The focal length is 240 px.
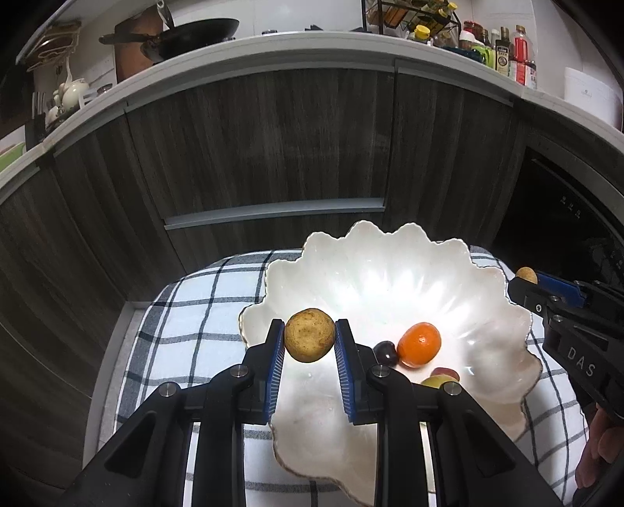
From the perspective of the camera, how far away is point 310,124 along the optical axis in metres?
0.420

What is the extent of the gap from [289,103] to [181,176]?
29.0 centimetres

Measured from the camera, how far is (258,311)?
0.205 meters

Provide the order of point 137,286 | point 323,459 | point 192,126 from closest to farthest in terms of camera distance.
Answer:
point 323,459, point 192,126, point 137,286

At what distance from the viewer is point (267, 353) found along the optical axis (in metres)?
0.086

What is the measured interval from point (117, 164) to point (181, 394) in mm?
629

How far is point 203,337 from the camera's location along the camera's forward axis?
0.804 ft

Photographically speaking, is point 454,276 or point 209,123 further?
point 209,123

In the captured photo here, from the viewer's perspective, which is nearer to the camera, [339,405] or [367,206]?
[339,405]

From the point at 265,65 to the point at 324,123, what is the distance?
17.0cm

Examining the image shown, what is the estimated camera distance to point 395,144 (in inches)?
17.76

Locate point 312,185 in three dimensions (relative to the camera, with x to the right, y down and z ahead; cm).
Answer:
(0.6, -18.1, 51.8)

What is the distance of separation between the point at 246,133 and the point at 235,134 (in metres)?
0.023

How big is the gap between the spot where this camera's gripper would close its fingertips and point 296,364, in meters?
0.099

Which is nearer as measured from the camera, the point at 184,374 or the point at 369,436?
the point at 369,436

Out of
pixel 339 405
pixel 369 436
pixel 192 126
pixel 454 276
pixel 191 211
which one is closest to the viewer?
pixel 369 436

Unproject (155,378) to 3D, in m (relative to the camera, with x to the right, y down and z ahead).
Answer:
(-0.169, 0.124, 0.203)

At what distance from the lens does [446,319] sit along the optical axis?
242 mm

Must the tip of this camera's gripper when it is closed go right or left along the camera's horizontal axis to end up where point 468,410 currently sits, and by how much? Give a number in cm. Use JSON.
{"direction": "right", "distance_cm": 4.7}

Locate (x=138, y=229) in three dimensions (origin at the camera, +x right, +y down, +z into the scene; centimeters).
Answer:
(-49.0, -10.3, 55.5)

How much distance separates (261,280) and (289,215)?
0.953ft

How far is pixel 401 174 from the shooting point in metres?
0.503

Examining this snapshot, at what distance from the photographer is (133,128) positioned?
363 millimetres

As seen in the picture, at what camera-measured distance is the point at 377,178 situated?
0.511 meters

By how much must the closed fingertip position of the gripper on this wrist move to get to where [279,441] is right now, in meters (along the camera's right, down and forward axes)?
(-0.019, 0.081, -0.004)

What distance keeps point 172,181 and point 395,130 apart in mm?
519

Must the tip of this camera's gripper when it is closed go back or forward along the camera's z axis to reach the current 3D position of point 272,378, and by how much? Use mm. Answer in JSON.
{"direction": "back", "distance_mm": 55}
